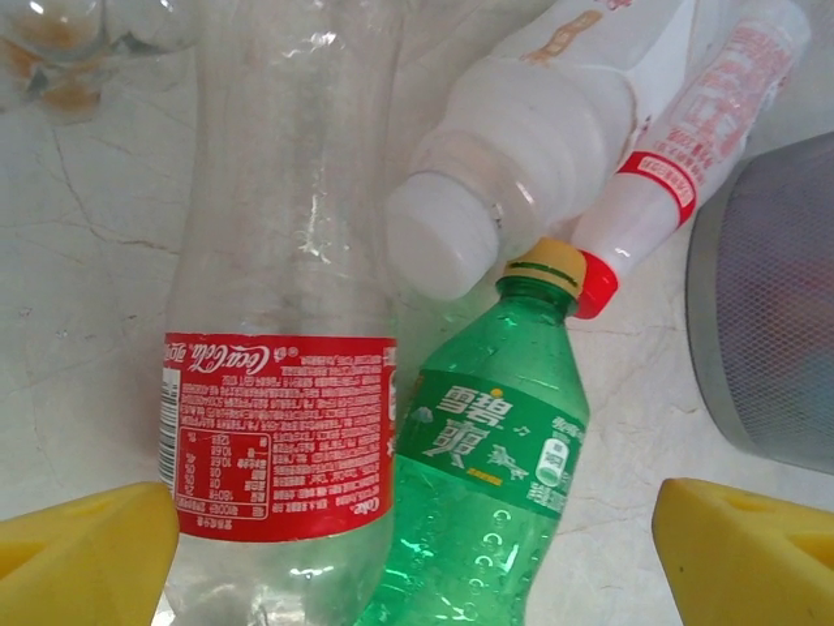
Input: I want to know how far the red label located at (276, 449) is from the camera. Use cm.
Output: That's 11.2 centimeters.
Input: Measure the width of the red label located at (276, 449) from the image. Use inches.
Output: Around 2.2 inches, I'd say.
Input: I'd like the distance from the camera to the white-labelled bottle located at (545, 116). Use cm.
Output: Approximately 16.1 centimeters.
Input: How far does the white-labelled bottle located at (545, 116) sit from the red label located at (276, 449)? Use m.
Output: They're about 0.127 meters apart.
